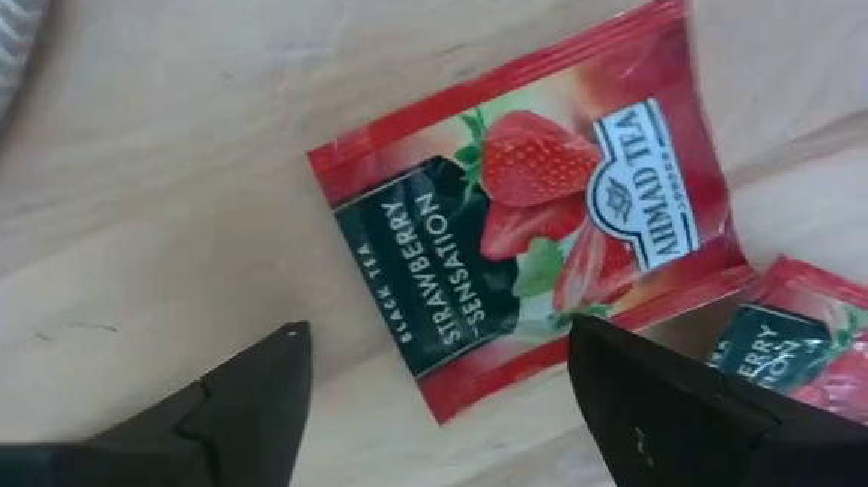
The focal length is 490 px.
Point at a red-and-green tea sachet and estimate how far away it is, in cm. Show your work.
Pixel: (528, 194)
Edge pixels: (368, 289), (709, 137)
Span in pixels = sqrt((709 - 368)**2 + (289 - 137)**2) = 373 px
Physical span ~ 7.9 cm
Distance = focal length * physical span / span in pixels = 490 * 7.9 / 373 = 10.4 cm
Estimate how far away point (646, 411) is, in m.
0.077
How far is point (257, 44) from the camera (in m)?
0.091
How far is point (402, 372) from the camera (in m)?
0.114
